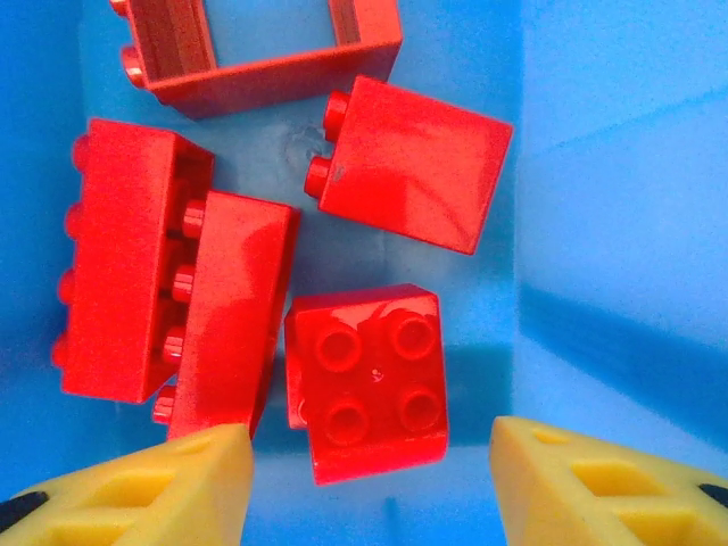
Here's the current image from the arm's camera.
end effector to the square red brick axial = 0.8 centimetres
the square red brick in-plane fingertip correction = left: 0.1 centimetres, up: 0.9 centimetres
